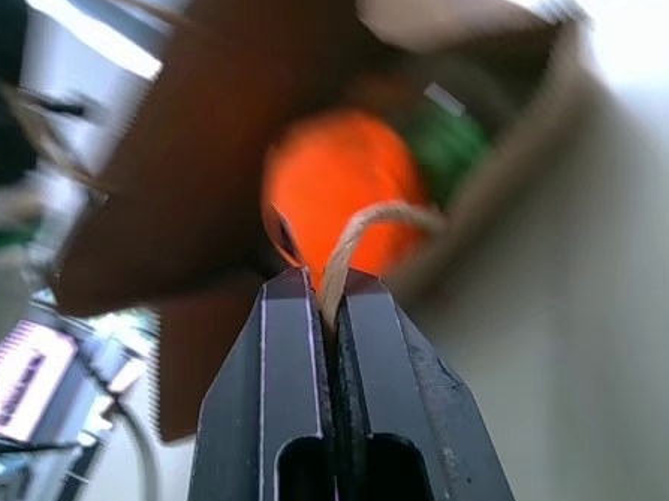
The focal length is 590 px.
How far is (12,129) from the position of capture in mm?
229

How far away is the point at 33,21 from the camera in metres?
0.22

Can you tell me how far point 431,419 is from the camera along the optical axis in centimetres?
6.5

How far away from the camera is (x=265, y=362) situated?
71 mm

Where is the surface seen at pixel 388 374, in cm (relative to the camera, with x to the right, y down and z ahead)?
(0.6, 1.4, 7.0)

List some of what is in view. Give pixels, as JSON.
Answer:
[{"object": "green plush toy", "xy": [455, 145]}]

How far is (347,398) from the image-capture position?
6.9 centimetres

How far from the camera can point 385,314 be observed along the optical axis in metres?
0.08

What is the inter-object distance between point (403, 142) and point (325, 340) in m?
0.17

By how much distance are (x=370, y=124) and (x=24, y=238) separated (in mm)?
168

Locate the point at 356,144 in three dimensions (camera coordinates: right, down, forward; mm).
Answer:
(9, -43, 240)

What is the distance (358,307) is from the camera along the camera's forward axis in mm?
79

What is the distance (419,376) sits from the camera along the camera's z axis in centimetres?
7.1

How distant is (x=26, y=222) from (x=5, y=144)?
42mm
